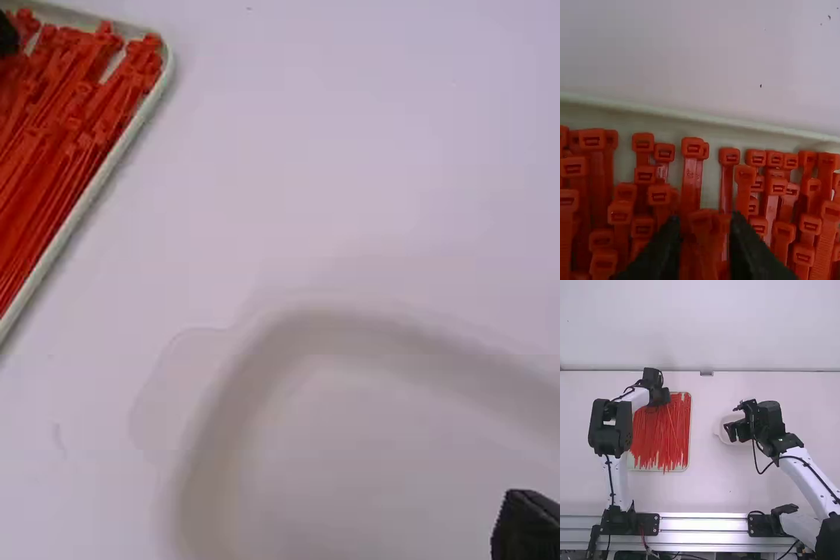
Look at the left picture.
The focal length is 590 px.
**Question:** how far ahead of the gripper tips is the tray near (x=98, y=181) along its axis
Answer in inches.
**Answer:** 10.2 in

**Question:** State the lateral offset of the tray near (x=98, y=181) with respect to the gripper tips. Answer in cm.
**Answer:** Left 6.8 cm

